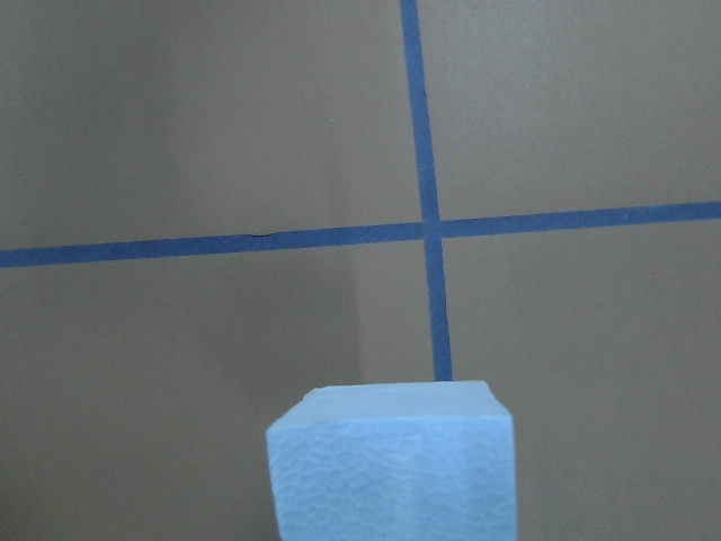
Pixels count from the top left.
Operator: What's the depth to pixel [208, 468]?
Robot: The camera is 272 mm from pixel [208, 468].
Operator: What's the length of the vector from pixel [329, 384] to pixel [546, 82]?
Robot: Close to 203 mm.
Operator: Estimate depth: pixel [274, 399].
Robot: I'd say 276 mm.
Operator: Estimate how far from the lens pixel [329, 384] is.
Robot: Its depth is about 276 mm.
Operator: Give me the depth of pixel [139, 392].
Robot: Depth: 280 mm.
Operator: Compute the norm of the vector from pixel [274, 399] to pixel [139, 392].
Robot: roughly 73 mm
